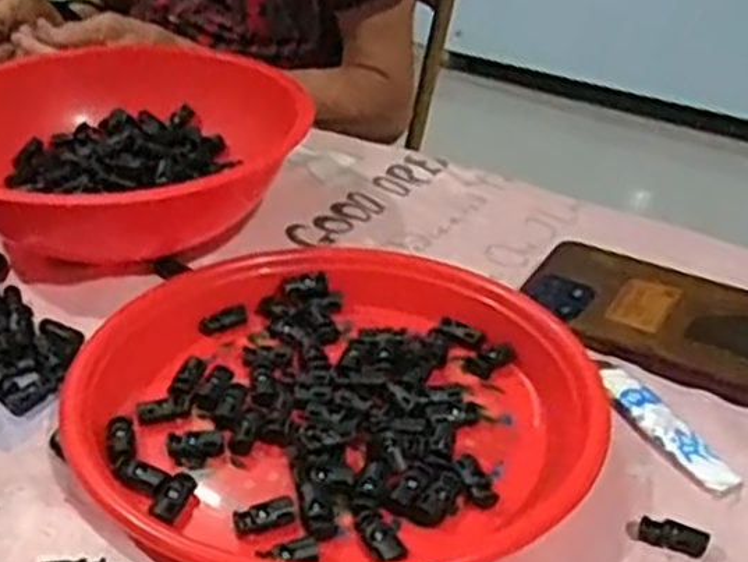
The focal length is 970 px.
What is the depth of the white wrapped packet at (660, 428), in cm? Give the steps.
Edges: (597, 360), (731, 492)
Actual size ~ 9.4 cm
Apparent size = sqrt((731 - 597)**2 + (492 - 360)**2) = 188 px
Distance = focal length * actual size / apparent size = 970 * 9.4 / 188 = 48.5 cm
